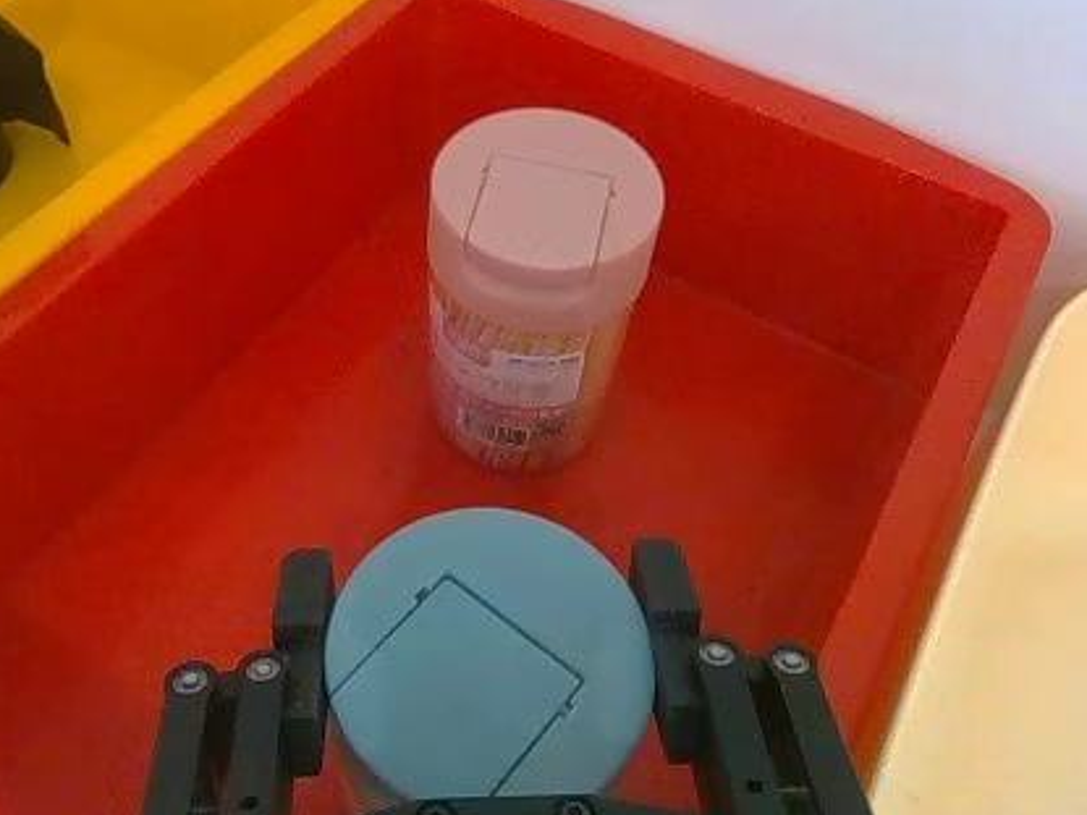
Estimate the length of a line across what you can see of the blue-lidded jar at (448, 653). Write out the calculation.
Physical size: about 4.5 cm
Edge pixels: (326, 653), (648, 653)
Size in the image = 648 - 326 = 322 px
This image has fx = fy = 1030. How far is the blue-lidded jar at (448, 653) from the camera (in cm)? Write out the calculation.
Depth = focal length * physical size / size in the image = 1030 * 4.5 / 322 = 14.4 cm
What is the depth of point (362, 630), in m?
0.15
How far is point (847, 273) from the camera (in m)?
0.27
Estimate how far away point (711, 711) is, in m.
0.13
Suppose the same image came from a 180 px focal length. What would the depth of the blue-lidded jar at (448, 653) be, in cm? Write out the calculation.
Depth = focal length * physical size / size in the image = 180 * 4.5 / 322 = 2.5 cm
